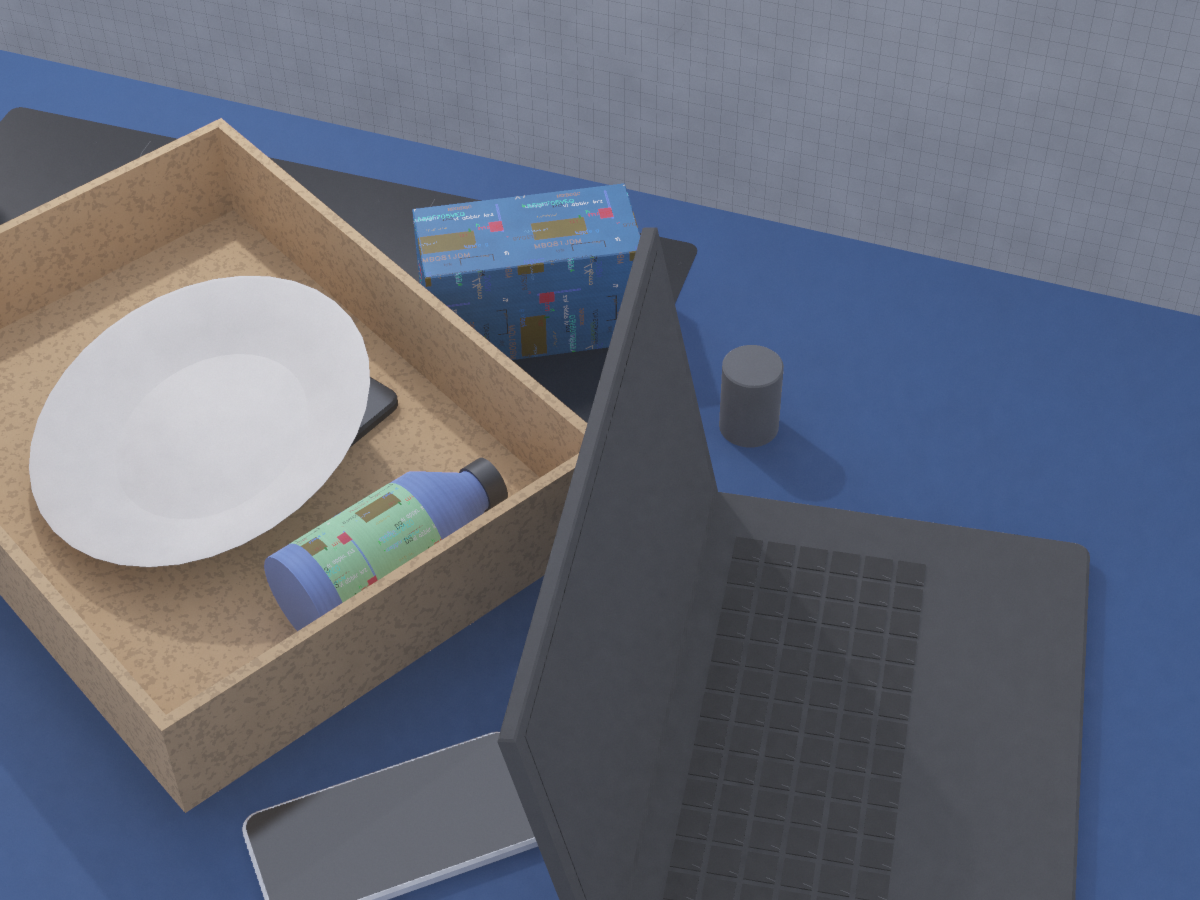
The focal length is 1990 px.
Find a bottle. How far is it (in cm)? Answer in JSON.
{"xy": [378, 537], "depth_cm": 110.7}
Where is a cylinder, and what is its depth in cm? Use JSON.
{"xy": [750, 395], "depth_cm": 120.0}
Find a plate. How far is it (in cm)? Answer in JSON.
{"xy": [199, 421], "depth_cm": 121.9}
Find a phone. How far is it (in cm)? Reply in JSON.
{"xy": [392, 828], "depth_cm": 103.9}
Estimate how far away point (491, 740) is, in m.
1.077
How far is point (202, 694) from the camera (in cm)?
101.6
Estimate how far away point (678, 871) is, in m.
1.017
